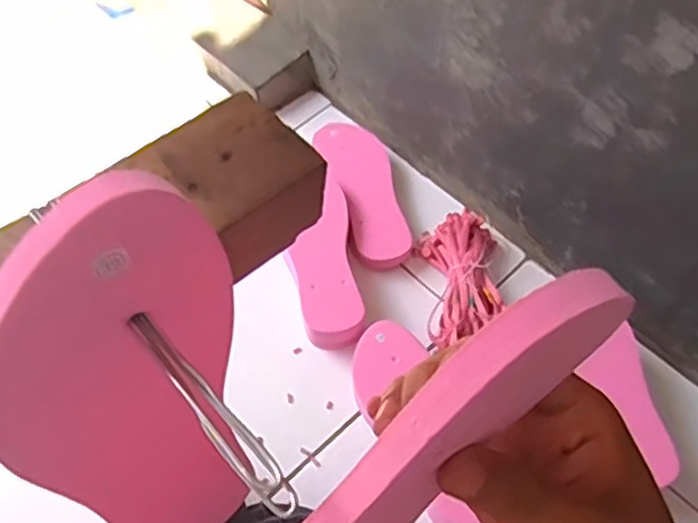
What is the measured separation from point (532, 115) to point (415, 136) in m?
0.219

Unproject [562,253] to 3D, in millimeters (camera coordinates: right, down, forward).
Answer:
(272, -10, 874)

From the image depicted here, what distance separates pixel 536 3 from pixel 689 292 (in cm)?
35.1

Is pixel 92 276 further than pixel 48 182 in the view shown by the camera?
No

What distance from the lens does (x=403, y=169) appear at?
3.286ft

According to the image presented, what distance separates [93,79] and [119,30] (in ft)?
0.306

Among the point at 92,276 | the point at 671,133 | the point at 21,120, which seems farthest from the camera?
the point at 21,120

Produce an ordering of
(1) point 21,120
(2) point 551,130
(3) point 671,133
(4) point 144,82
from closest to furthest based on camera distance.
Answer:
(3) point 671,133 < (2) point 551,130 < (4) point 144,82 < (1) point 21,120

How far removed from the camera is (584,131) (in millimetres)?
741

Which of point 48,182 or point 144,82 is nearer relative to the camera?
point 144,82

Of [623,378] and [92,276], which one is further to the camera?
[623,378]

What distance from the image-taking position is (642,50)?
25.12 inches

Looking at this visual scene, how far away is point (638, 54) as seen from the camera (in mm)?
642

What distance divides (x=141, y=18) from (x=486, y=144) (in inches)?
24.85

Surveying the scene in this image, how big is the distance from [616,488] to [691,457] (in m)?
0.605

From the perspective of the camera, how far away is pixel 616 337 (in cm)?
72.7

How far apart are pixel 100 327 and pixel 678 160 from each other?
0.619 meters

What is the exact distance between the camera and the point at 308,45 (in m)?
1.034

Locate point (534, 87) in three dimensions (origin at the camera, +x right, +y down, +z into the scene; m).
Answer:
(0.204, -0.192, 0.763)

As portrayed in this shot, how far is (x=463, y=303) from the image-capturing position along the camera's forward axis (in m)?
0.815

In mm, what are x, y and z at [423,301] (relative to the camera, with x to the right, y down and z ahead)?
(97, 53, 886)

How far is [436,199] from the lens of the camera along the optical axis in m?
0.978

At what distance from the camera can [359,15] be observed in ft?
3.009
